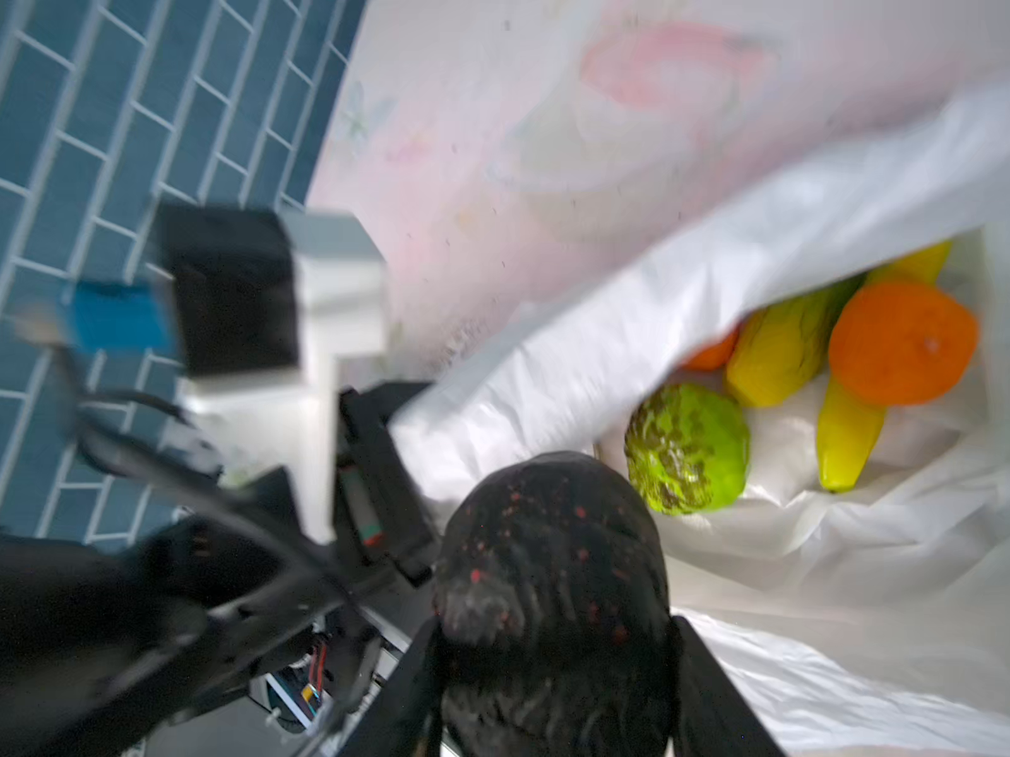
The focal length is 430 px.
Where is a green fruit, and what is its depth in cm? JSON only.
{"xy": [689, 434], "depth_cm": 24.8}
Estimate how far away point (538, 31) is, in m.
0.444
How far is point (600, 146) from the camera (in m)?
0.388
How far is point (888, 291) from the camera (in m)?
0.222
